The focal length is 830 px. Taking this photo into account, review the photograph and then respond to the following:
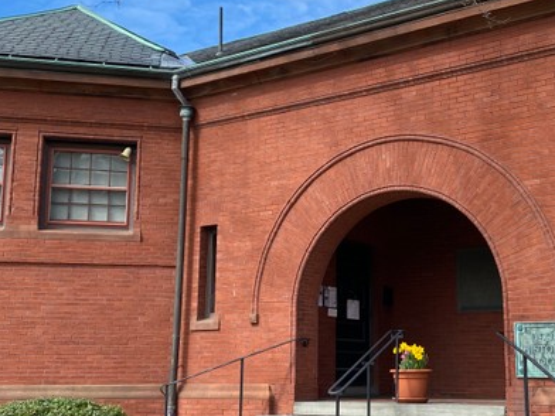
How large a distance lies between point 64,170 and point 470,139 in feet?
20.8

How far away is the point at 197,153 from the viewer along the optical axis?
12.9 m

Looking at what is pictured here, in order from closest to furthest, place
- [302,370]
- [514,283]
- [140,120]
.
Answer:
[514,283] < [302,370] < [140,120]

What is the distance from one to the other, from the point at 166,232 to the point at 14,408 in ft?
11.2

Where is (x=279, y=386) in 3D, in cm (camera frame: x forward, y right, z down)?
(1103, 3, 239)

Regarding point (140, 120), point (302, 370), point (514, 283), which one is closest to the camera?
point (514, 283)

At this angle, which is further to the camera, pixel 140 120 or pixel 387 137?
pixel 140 120

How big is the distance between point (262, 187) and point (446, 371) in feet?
13.5

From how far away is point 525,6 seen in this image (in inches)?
376

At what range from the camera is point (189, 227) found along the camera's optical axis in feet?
41.5

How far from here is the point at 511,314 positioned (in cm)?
922

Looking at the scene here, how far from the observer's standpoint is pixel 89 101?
1294 centimetres

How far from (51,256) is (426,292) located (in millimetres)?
5790

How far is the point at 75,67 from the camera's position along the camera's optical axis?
1262 centimetres

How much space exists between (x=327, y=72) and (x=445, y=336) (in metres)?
4.60

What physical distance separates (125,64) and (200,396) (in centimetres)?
512

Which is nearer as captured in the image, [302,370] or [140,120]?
[302,370]

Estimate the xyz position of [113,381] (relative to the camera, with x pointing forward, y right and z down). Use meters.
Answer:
(12.14, -2.34, 2.50)

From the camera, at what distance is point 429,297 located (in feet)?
43.4

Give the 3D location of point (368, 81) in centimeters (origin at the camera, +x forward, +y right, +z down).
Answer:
(1103, 122, -169)

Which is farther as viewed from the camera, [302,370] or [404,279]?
[404,279]

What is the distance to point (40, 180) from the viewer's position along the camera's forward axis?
12680 millimetres

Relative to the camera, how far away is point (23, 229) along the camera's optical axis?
12.4 meters
